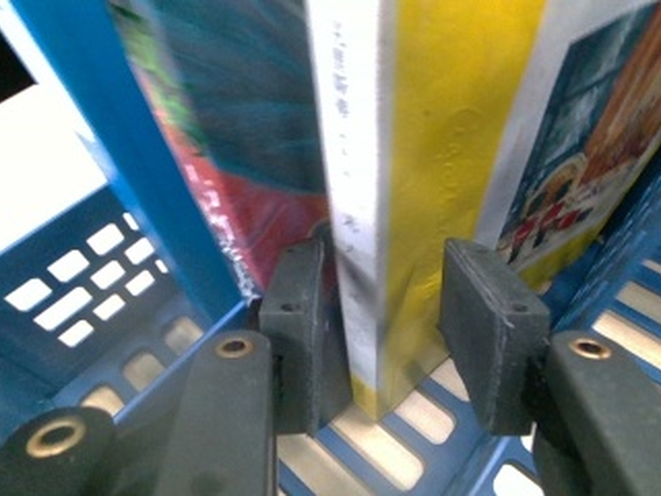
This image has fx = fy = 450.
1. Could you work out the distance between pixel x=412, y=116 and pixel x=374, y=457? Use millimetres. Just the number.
160
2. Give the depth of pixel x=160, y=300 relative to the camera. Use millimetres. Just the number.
237
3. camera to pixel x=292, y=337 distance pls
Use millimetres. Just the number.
72
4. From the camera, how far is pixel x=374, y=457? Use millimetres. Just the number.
193
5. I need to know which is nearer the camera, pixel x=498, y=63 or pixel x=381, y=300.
pixel x=498, y=63
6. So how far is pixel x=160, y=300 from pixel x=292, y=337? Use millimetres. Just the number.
186
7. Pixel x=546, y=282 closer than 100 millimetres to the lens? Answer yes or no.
No.
